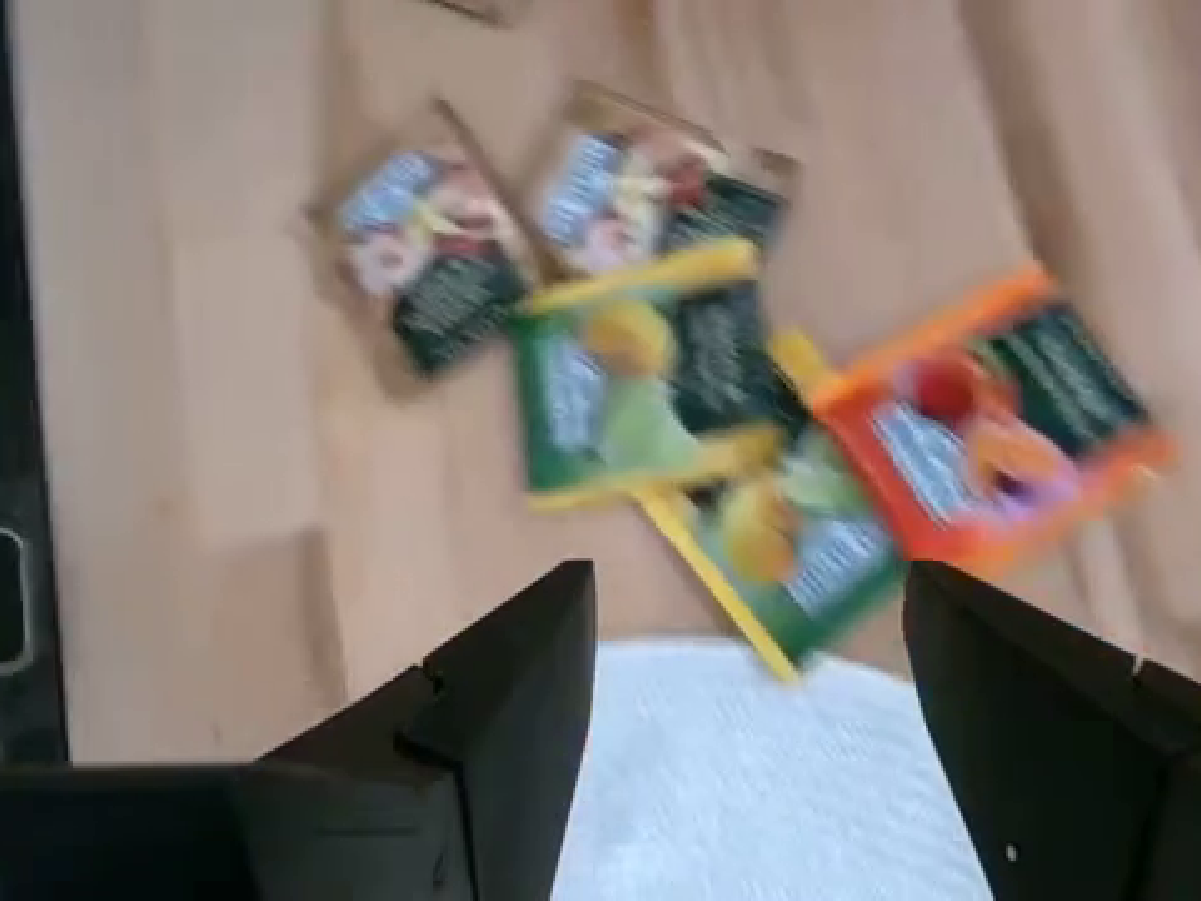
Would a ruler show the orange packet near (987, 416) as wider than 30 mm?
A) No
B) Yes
B) Yes

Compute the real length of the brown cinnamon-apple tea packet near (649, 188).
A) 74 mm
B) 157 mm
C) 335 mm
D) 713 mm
A) 74 mm

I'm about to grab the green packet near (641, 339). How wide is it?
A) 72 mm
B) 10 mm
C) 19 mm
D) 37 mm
A) 72 mm

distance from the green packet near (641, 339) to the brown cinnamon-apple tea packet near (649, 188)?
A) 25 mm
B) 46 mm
B) 46 mm

